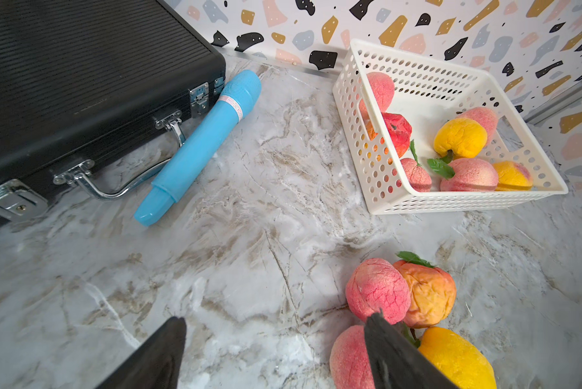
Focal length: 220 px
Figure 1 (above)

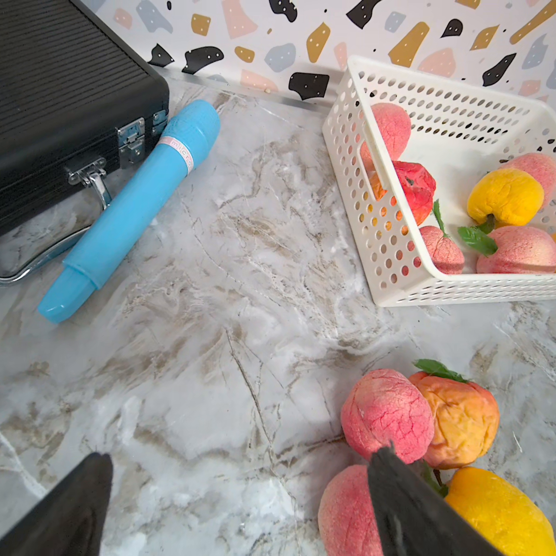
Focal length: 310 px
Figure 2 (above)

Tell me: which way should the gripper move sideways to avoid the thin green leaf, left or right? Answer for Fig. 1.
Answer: left
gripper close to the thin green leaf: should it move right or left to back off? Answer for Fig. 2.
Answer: left
